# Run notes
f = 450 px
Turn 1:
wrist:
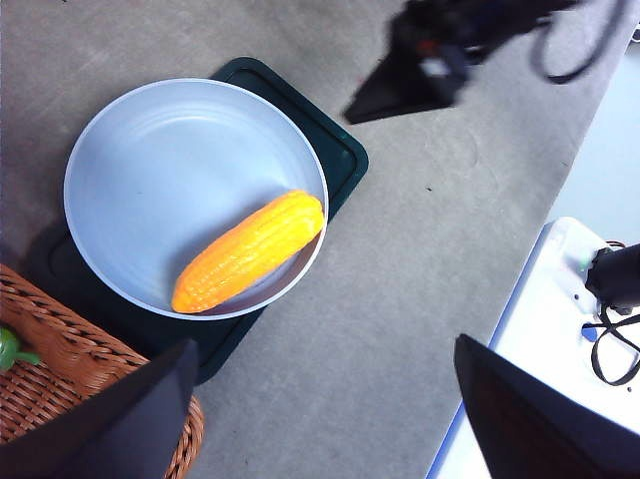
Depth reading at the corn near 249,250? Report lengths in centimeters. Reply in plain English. Its depth is about 34.7 cm.
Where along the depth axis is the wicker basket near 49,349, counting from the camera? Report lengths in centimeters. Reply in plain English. 29.9 cm from the camera.
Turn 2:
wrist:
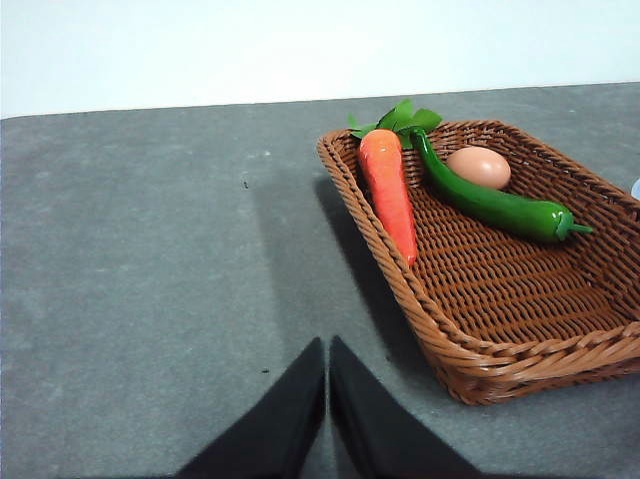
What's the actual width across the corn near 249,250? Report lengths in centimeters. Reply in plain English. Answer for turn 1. My estimate is 4.4 cm.
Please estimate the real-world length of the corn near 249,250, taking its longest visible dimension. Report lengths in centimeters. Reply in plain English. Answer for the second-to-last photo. About 14.2 cm.
